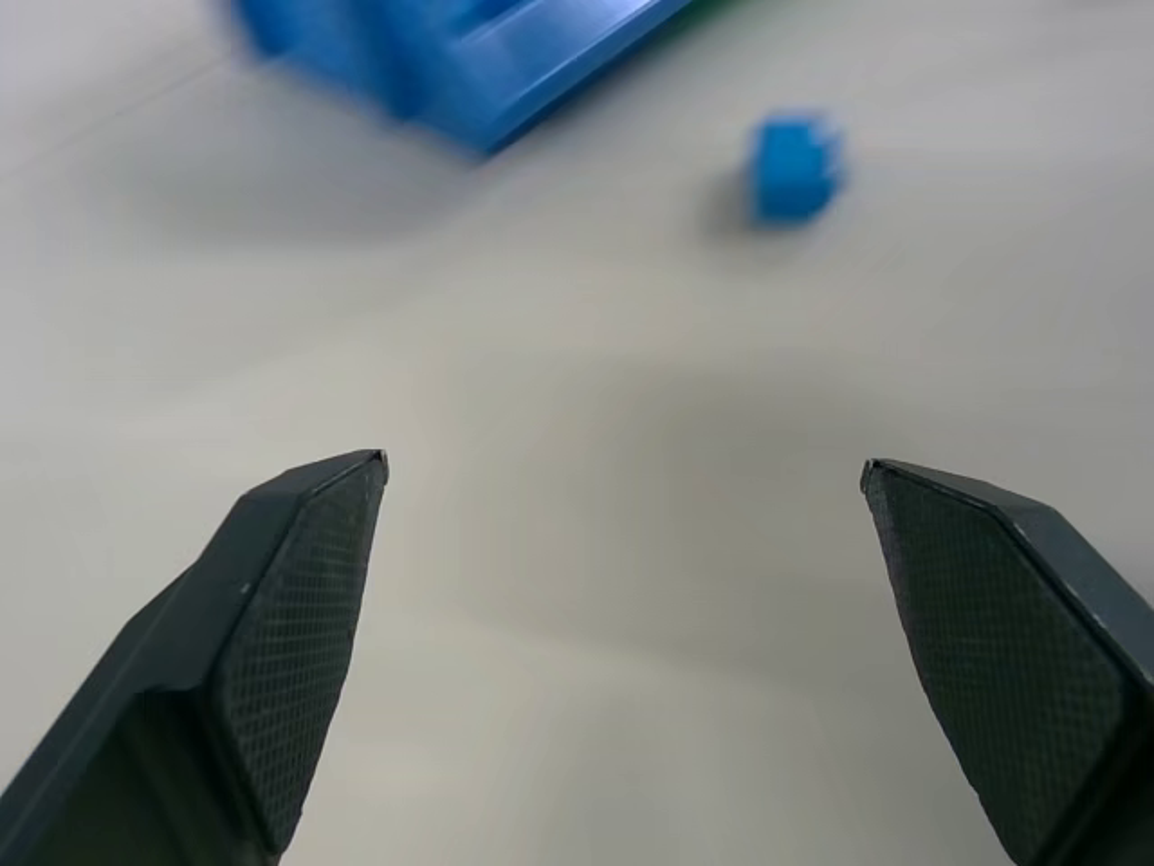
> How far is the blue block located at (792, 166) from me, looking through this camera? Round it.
0.19 metres.
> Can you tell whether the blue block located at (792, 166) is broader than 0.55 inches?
Yes.
